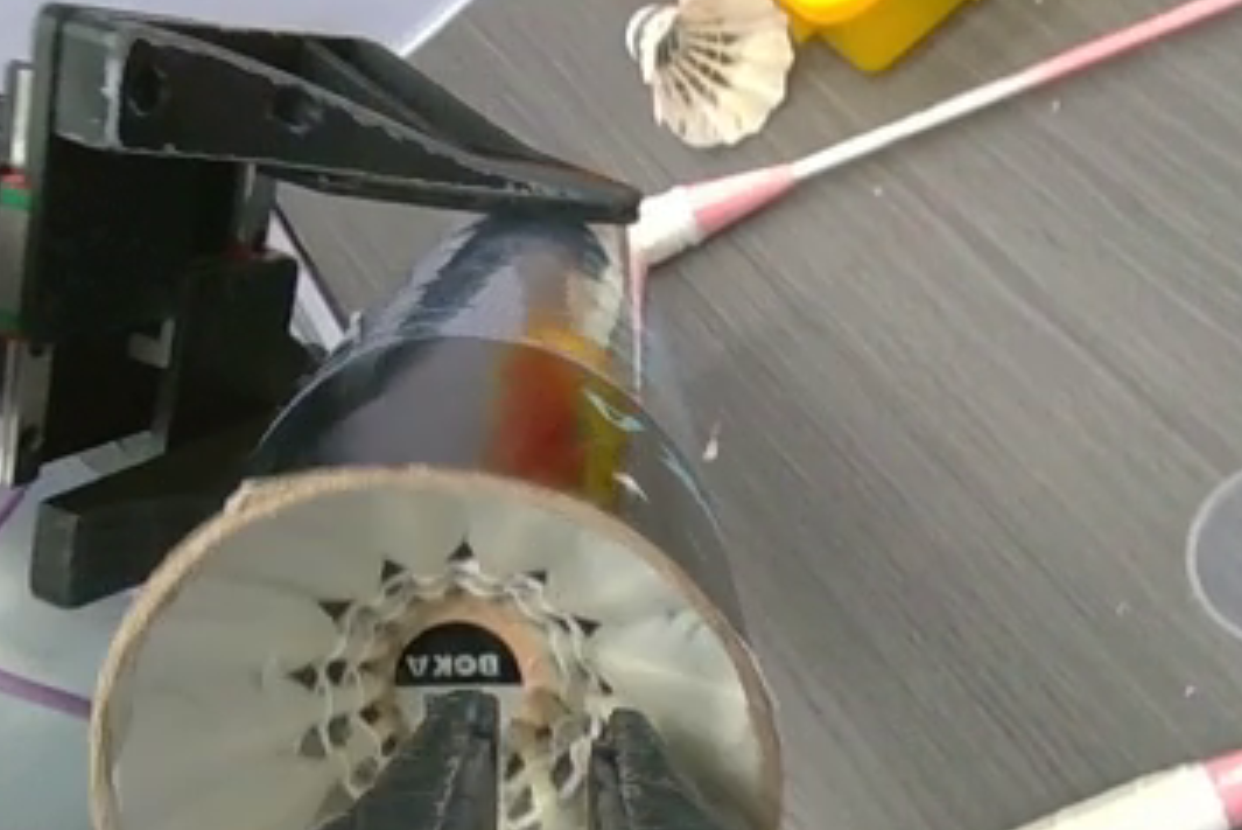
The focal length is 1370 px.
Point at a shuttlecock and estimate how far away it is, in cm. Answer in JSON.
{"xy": [715, 50], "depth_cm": 58.8}
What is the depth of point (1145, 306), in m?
0.480
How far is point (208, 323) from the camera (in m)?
0.302
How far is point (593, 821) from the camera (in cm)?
13.5
